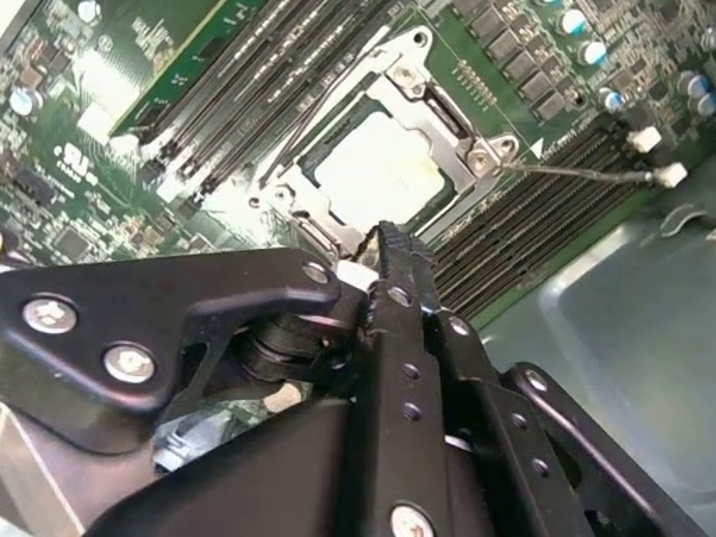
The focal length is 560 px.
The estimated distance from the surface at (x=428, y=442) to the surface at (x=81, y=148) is 8 inches.
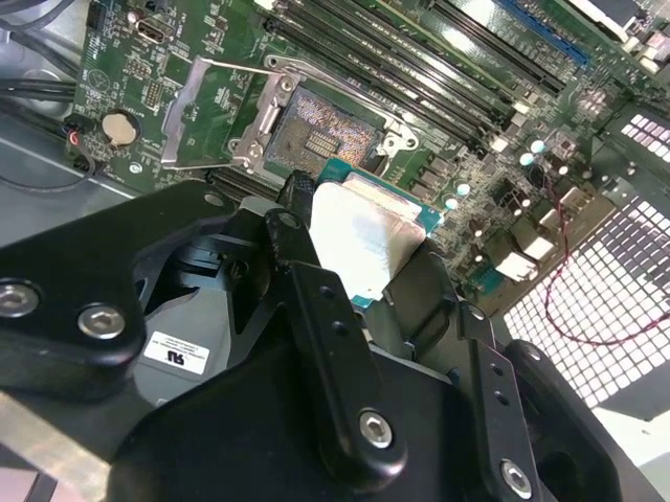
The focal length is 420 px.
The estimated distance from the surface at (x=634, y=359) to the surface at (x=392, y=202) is 6 inches.
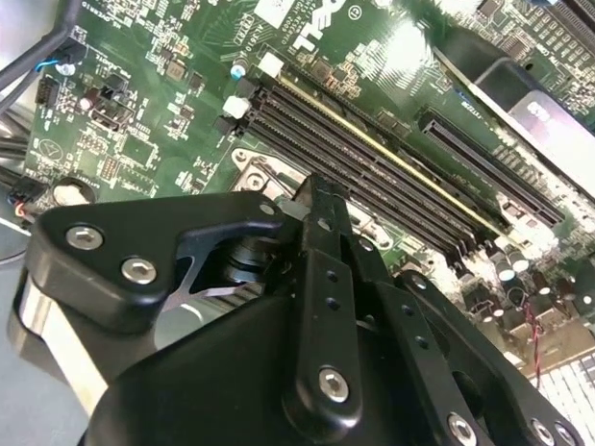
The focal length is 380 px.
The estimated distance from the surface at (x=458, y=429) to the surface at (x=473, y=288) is 7 inches.
